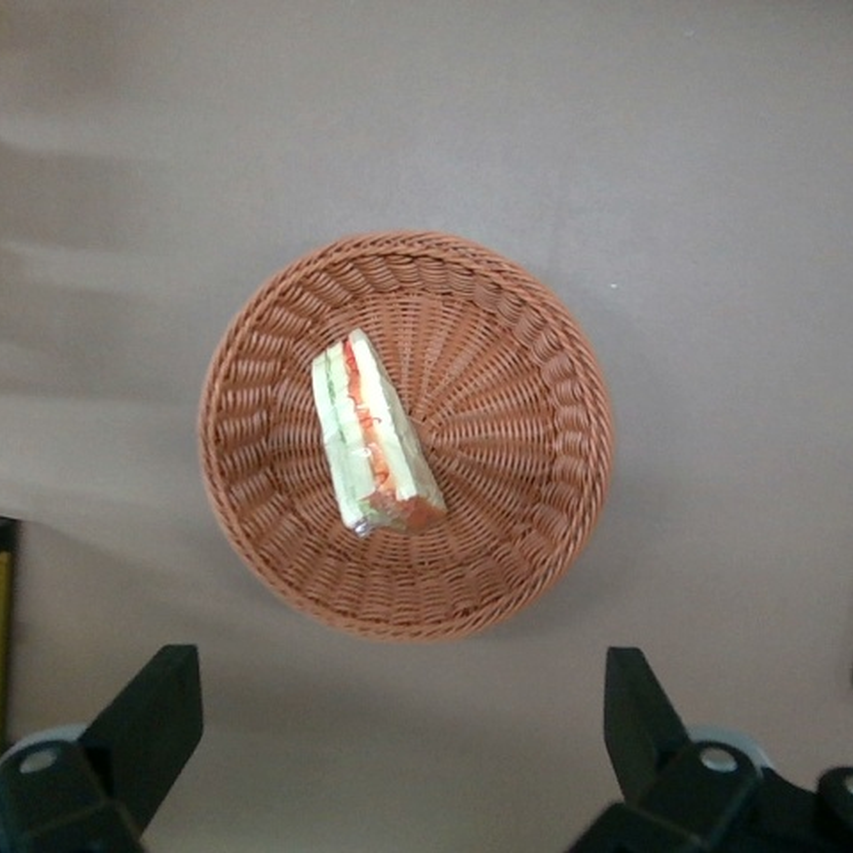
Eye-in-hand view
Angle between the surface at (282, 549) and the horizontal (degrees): 58
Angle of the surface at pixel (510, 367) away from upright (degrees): 86
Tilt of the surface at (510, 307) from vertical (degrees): 26
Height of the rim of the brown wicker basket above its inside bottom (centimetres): 4
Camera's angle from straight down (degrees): 9
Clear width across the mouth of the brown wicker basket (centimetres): 27
